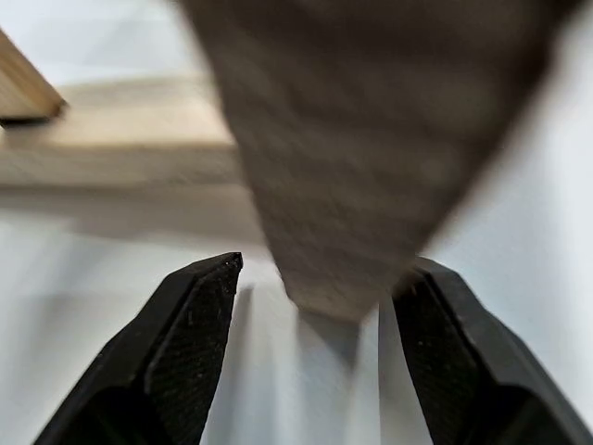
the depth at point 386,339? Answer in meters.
0.096
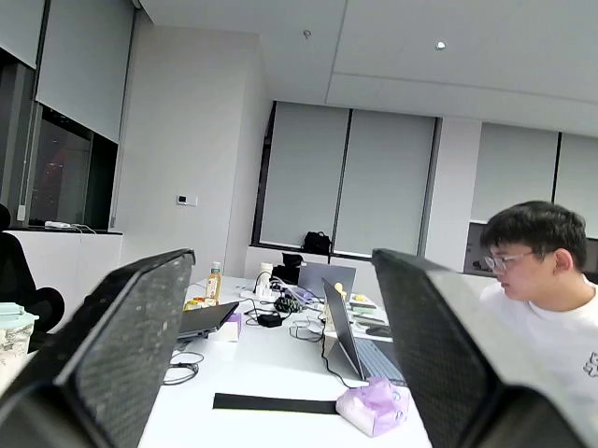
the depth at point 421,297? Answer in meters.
0.073
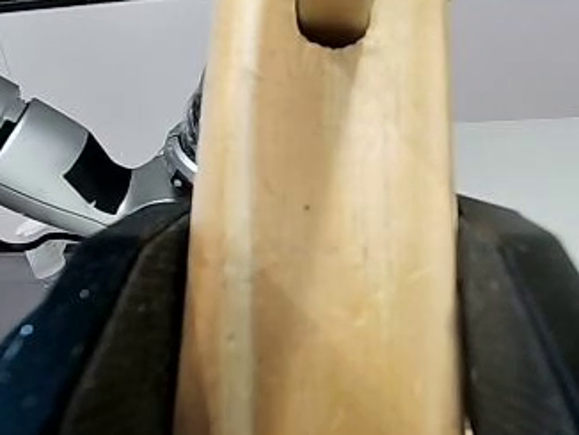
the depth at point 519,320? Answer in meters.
0.064
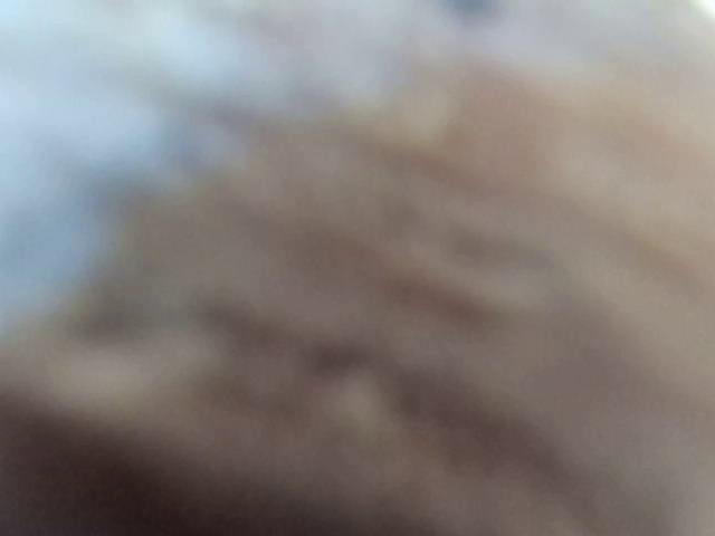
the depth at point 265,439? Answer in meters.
0.041
